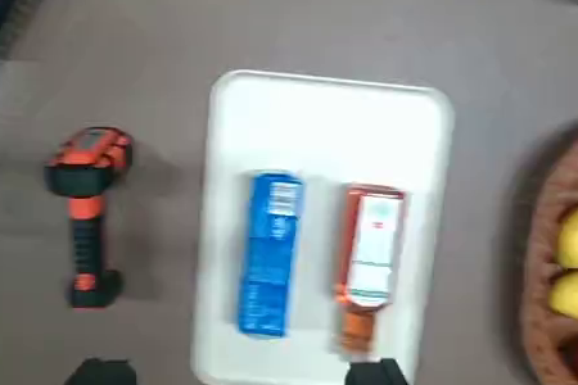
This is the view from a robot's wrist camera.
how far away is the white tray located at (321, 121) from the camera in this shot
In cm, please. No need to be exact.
56 centimetres

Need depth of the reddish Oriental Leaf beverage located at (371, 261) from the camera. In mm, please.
524 millimetres

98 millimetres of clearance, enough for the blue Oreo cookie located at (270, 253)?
Yes

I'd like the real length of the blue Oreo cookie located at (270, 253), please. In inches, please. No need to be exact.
7 inches

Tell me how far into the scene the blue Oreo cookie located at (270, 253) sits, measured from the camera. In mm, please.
528 millimetres

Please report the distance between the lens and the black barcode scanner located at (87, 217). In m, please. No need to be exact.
0.50 metres

